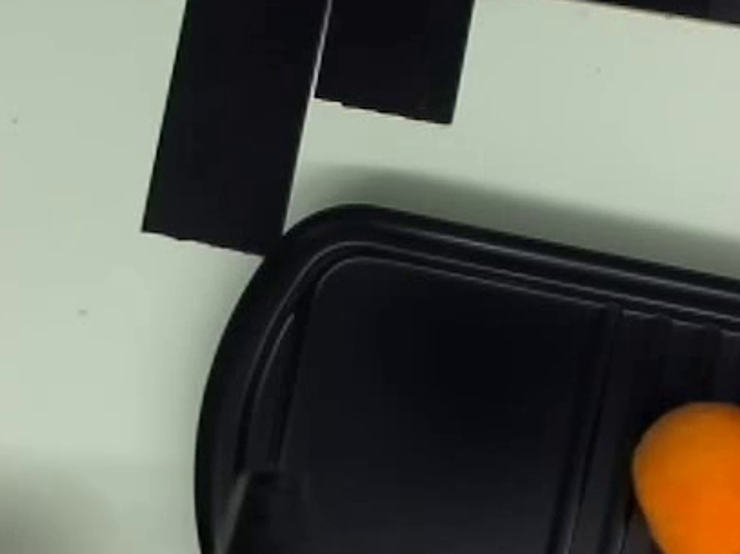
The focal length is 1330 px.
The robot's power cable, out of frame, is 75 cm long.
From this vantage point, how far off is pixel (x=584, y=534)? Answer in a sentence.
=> Pixel (x=584, y=534) sits about 0.472 m away.
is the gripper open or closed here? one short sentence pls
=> Can't tell, the gripper's jaws aren't clearly visible in this photo.
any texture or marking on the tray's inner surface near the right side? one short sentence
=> Yes, it has raised parallel ridges or grooves there.
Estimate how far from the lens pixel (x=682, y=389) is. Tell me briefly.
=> Estimated at 0.470 m.
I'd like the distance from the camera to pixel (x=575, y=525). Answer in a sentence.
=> The camera is 0.472 m from pixel (x=575, y=525).
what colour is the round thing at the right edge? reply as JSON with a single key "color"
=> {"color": "orange"}
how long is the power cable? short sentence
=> The power cable is 75 cm long.
